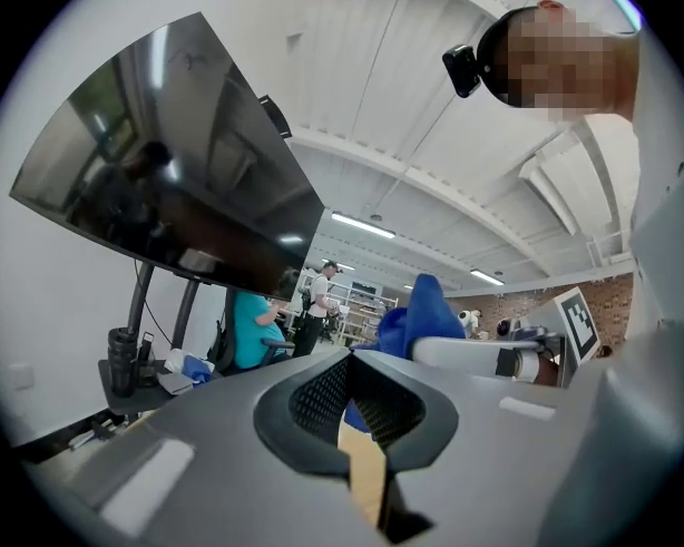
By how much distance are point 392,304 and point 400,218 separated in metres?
2.629

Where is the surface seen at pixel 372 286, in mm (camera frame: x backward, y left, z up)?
(-4711, -871, -382)

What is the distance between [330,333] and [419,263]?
3.156m

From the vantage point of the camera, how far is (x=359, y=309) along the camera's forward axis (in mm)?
4566

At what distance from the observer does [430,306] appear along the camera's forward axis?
0.427ft

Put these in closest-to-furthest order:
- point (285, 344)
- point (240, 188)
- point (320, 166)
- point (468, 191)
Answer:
point (240, 188) → point (285, 344) → point (468, 191) → point (320, 166)

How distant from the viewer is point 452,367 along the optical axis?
0.302 feet

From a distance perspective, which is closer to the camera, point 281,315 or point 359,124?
point 359,124

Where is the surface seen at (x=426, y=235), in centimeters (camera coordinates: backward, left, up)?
(-312.0, -170.0, 76.5)

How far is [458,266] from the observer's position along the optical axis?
3619 millimetres

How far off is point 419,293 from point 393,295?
192.00 inches

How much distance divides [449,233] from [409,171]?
1651 millimetres

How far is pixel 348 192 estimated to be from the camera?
2656 mm

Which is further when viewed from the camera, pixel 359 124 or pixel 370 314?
pixel 370 314

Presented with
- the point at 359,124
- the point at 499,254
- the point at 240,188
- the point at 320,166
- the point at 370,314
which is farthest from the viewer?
the point at 370,314

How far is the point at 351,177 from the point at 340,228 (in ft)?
5.818

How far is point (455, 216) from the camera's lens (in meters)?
2.310

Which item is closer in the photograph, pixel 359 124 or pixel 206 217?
pixel 206 217

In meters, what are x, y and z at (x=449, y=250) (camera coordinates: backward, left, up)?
(-3.295, -2.376, 0.510)

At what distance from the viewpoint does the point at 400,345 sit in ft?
0.437

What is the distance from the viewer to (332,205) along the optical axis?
3.163 meters

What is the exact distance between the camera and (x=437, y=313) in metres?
0.127

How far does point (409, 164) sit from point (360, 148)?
24.23 inches
